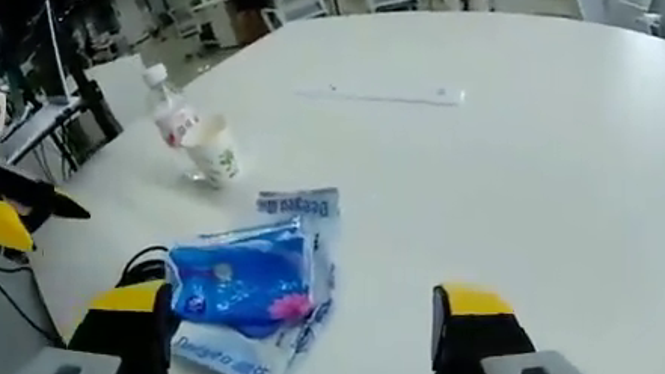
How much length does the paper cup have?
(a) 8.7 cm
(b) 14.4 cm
(a)
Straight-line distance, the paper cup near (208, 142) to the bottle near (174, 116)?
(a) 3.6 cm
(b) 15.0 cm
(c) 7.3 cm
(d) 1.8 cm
(c)
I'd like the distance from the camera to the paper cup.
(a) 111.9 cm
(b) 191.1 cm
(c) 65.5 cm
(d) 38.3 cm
(d)
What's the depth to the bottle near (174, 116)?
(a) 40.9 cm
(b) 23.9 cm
(a)
